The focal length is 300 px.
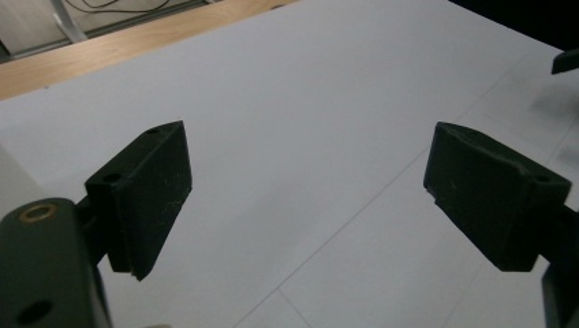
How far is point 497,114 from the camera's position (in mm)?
342

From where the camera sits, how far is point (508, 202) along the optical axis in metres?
0.070

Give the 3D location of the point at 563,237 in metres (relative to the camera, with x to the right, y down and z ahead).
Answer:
(0.060, 0.016, 0.065)

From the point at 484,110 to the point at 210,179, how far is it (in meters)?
0.317

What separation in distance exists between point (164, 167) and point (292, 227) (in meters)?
0.160

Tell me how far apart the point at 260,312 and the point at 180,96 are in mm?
225

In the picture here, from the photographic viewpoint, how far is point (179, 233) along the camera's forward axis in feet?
0.721

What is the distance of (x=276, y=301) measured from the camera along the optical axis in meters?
0.197

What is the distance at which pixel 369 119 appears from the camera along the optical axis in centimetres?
31.1

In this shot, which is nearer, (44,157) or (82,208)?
(82,208)

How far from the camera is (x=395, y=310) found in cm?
19.7

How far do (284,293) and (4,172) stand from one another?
24.1 cm

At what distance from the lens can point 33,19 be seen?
1.574 m

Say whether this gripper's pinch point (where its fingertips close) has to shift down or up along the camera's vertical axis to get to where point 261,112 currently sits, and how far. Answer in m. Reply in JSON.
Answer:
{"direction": "up", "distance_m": 0.048}

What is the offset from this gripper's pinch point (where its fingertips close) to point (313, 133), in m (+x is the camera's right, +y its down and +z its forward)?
(0.019, -0.026, 0.185)

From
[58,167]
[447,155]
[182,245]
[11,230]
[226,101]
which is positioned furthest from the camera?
[226,101]

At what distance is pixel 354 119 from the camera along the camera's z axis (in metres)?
0.309

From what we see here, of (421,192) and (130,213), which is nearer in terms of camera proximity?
(130,213)

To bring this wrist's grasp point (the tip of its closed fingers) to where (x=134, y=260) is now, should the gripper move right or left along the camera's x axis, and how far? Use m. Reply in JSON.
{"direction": "left", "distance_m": 0.043}

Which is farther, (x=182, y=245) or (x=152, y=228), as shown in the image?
(x=182, y=245)

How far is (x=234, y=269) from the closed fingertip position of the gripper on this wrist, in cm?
13.4

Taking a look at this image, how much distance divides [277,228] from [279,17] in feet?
1.096

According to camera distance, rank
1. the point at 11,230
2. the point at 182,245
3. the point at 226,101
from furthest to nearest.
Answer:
1. the point at 226,101
2. the point at 182,245
3. the point at 11,230

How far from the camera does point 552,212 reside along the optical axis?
67 mm

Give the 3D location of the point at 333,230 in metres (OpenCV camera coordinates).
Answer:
(0.034, 0.051, 0.231)

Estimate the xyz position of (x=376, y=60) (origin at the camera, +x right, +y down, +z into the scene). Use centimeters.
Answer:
(11.2, -13.3, 38.1)

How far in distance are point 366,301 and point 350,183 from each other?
9.6 cm
